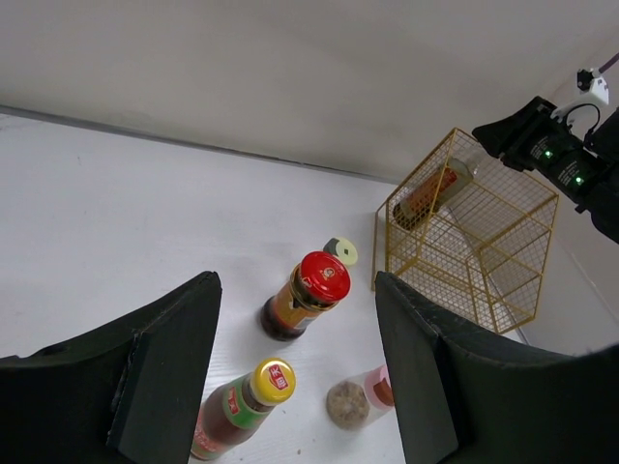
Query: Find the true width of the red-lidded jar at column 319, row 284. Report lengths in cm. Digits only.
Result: 5.2
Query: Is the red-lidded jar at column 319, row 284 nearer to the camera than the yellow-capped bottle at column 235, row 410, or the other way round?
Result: yellow-capped bottle
